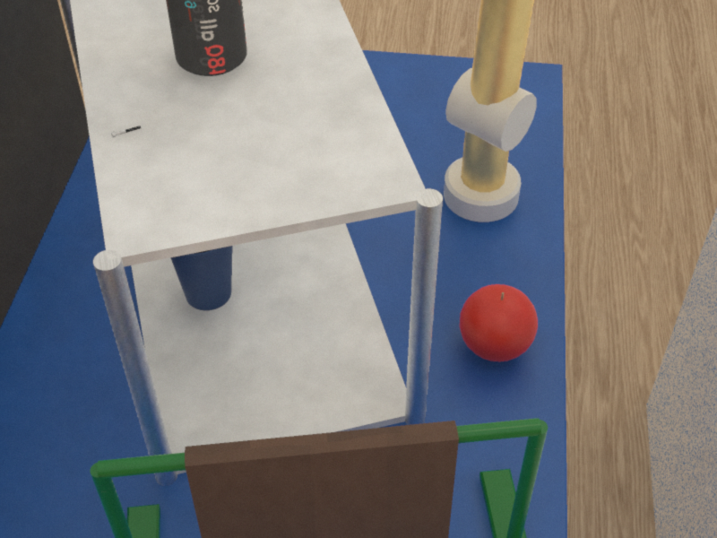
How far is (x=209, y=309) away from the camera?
1.139 m

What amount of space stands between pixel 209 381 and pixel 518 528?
1.178 feet

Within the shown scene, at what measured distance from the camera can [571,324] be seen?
2184 mm

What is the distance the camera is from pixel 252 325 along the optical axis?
112.5cm

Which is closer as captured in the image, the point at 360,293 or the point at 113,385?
the point at 113,385

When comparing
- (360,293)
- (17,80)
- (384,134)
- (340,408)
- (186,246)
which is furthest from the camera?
(17,80)

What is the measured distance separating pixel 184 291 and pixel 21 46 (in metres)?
0.497

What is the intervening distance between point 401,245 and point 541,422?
451 mm

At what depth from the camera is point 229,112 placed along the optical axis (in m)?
0.895

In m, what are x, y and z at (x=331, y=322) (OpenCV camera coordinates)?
(-0.030, 0.059, 1.128)

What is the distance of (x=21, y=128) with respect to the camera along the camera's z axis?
141.7 centimetres

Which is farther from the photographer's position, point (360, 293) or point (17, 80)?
point (17, 80)

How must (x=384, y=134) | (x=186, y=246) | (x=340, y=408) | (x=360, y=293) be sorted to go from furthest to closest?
(x=360, y=293), (x=340, y=408), (x=384, y=134), (x=186, y=246)

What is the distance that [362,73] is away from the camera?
3.054 feet

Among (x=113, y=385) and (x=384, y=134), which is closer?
(x=384, y=134)

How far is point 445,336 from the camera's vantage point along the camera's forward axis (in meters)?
1.127

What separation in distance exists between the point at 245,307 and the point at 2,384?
0.270m

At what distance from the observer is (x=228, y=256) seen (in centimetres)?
109.4

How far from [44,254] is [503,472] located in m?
0.597

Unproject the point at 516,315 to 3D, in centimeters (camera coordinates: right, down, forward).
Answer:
(16.3, 4.8, 105.5)

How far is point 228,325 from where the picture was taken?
1.126m

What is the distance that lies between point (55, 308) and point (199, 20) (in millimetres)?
431

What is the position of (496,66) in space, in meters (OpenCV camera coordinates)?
(0.148, -0.217, 1.099)
